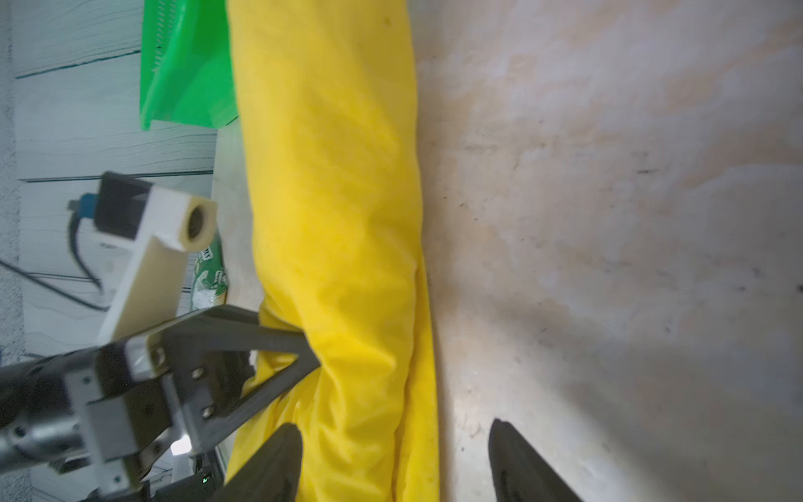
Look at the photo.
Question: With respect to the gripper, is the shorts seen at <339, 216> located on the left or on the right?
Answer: Left.

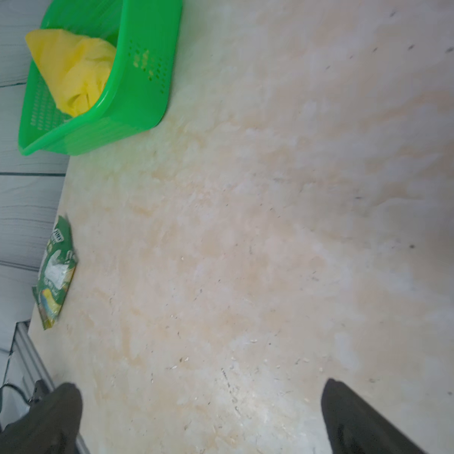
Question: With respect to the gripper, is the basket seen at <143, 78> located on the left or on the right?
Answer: Left.

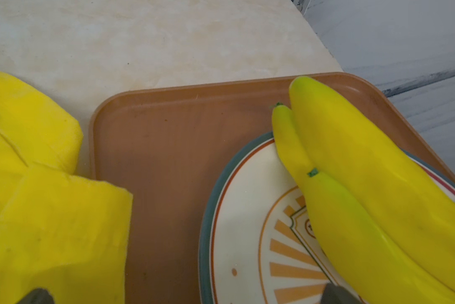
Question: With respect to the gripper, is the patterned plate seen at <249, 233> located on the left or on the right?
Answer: Right.

